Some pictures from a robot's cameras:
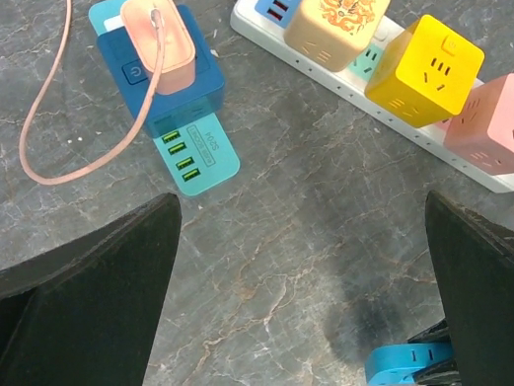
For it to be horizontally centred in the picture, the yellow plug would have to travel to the left.
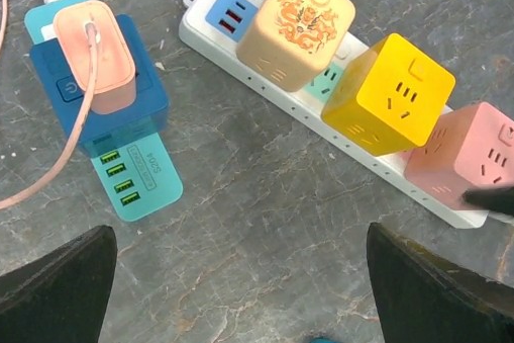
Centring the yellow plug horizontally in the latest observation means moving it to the left.
